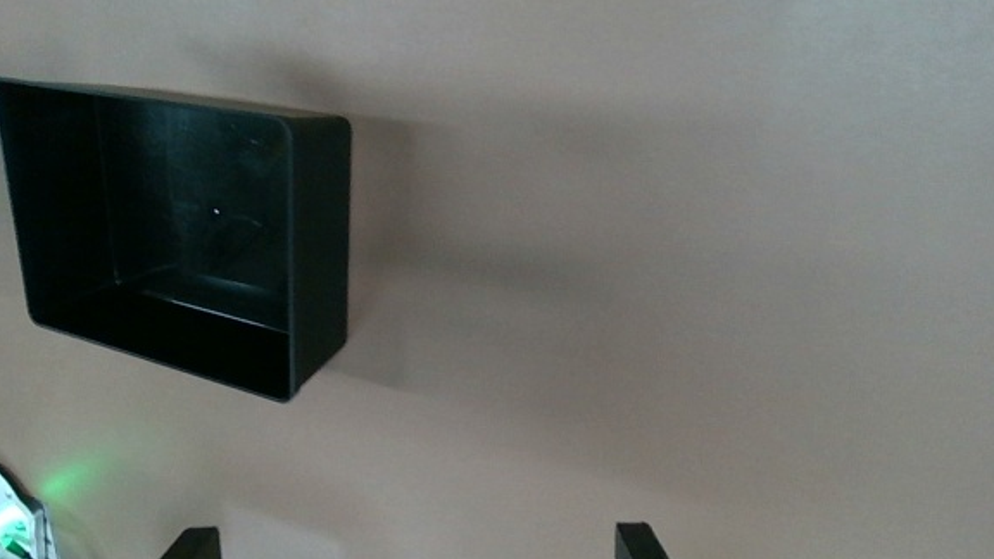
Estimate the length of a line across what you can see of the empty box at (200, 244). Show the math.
Actual size ≈ 31.3 cm
Edges: (14, 224), (347, 261)
Size in the image = √((347 − 14)² + (261 − 224)²) = 335 px
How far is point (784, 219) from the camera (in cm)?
46.5
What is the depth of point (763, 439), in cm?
51.9
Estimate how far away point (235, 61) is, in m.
0.599
